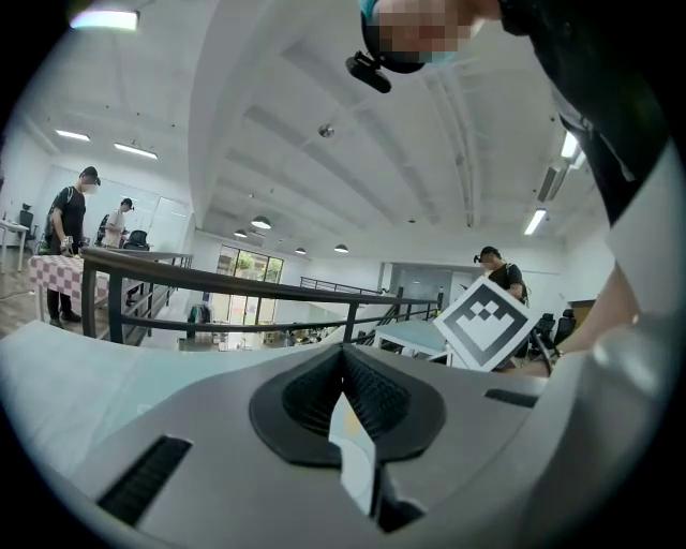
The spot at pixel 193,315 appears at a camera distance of 4.59 metres.
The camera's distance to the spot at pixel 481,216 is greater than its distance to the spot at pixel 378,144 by 1.15 metres.
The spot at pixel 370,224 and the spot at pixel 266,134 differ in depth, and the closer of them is the spot at pixel 266,134.
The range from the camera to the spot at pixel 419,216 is 4.70 metres.
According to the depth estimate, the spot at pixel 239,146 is 2.66 metres from the camera.
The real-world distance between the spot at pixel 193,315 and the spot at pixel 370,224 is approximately 7.45 metres.
